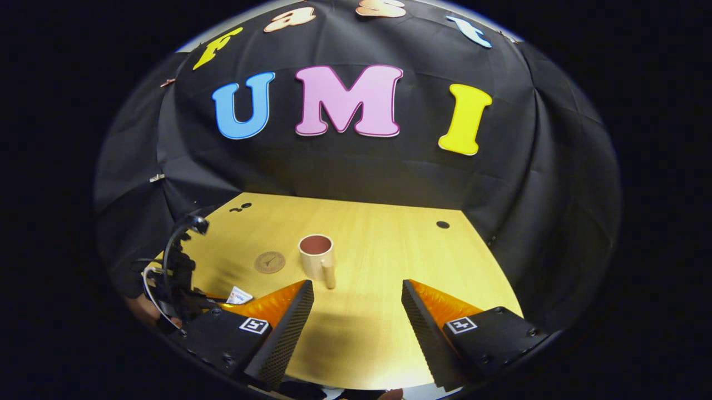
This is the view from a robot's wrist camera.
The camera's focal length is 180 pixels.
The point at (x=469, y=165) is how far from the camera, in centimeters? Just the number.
57.7

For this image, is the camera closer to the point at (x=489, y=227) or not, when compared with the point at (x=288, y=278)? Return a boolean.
false

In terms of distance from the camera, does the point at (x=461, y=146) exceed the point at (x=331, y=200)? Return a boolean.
false

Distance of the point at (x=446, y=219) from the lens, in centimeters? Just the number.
63.0

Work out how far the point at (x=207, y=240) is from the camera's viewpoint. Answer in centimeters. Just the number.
48.0

